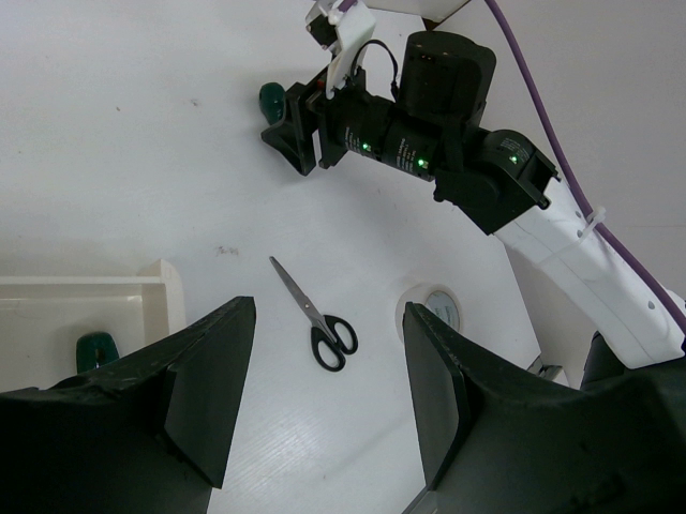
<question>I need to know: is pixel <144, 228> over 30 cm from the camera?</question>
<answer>Yes</answer>
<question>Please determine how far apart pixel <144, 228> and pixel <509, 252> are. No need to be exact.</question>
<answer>They're about 68 cm apart.</answer>
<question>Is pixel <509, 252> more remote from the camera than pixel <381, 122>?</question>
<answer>Yes</answer>
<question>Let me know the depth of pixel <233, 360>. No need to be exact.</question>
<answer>I'd say 12 cm.</answer>
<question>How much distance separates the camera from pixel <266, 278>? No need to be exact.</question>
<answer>Close to 47 cm.</answer>
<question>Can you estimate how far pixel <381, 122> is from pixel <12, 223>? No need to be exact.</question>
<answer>That's roughly 32 cm.</answer>
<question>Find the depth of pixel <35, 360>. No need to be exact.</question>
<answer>Somewhere near 32 cm.</answer>
